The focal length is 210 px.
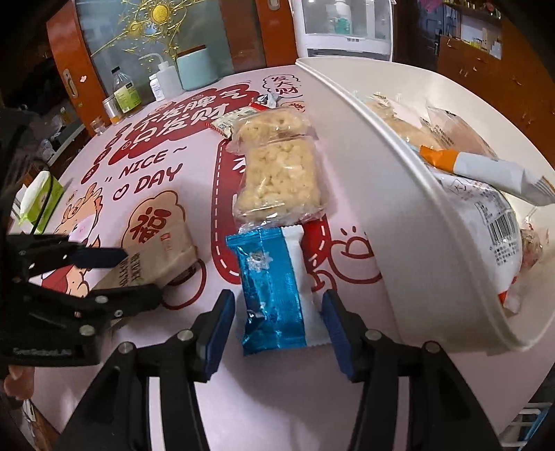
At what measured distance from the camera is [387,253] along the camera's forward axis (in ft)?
0.368

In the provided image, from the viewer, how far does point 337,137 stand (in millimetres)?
149

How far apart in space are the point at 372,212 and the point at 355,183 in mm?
31

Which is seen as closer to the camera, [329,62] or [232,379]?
[232,379]

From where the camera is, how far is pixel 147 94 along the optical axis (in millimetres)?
509

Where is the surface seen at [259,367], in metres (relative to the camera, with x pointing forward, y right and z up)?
(0.109, -0.011, -0.076)

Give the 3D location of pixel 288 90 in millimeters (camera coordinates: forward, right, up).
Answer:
(342, 19, 291)

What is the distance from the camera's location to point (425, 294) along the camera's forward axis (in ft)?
0.237

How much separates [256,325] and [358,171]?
0.374 feet

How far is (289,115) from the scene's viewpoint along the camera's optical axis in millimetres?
209

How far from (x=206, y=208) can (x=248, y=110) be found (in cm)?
17.6

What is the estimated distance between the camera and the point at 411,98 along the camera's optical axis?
0.751 feet

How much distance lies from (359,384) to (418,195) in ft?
0.345

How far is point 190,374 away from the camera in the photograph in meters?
0.060

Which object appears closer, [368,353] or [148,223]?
[368,353]

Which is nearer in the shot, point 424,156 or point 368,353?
point 368,353

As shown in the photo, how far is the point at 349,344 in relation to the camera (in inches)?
2.88

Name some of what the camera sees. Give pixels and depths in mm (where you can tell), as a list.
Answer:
- green tissue box (38, 201)
- teal canister (198, 69): 426 mm
- blue foil packet (274, 288): 116 mm
- small red-and-white packet (229, 123): 245 mm
- white tub (409, 222): 77 mm
